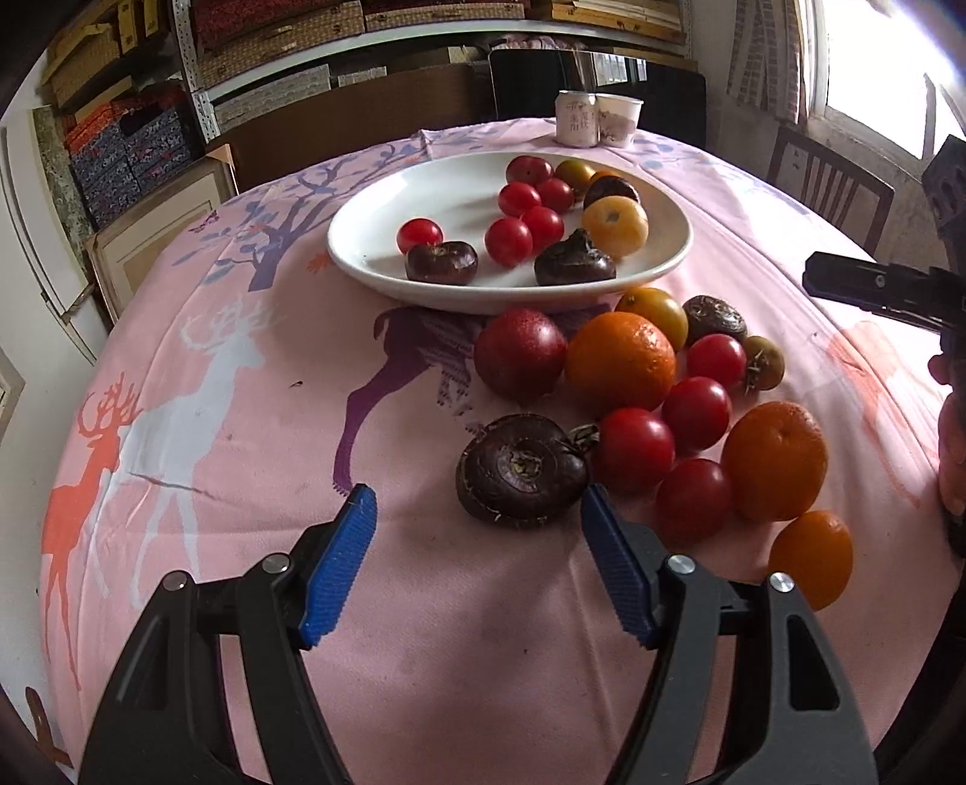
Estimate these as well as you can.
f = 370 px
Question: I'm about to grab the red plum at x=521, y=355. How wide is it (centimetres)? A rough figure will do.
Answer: 4

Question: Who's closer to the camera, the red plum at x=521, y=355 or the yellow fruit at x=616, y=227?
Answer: red plum

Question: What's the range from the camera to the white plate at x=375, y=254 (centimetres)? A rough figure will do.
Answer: 24

